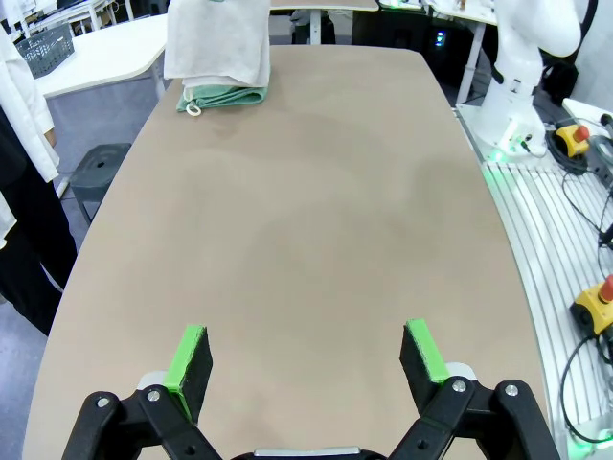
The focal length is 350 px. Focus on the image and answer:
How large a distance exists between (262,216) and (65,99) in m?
3.319

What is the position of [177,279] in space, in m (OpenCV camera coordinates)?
(-0.154, 0.052, 0.397)

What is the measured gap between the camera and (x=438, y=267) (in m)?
0.400

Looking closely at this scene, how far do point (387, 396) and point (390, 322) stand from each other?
8.2 centimetres

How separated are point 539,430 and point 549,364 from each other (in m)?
0.529

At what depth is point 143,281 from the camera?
39.5 centimetres

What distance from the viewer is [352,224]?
1.450ft

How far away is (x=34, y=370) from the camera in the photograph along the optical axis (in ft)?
3.685

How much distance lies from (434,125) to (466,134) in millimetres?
276

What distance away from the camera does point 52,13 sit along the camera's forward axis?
2.115m

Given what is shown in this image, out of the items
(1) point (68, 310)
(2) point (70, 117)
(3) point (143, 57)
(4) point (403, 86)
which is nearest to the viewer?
(1) point (68, 310)

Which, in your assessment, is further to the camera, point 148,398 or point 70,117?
point 70,117

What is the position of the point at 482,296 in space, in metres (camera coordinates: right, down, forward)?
(0.210, 0.072, 0.374)

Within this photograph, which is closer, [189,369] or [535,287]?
[189,369]

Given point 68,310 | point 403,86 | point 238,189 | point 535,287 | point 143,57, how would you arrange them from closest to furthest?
point 68,310, point 238,189, point 535,287, point 403,86, point 143,57

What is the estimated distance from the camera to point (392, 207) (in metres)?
0.459

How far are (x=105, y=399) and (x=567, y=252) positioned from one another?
2.531ft

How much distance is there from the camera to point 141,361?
33.3 centimetres

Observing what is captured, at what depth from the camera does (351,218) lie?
44.9 cm

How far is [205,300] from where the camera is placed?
380mm

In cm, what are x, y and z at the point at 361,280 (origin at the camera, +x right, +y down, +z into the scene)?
(6.4, 5.1, 39.3)

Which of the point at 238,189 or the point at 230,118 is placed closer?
the point at 238,189

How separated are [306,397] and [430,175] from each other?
1.179 feet
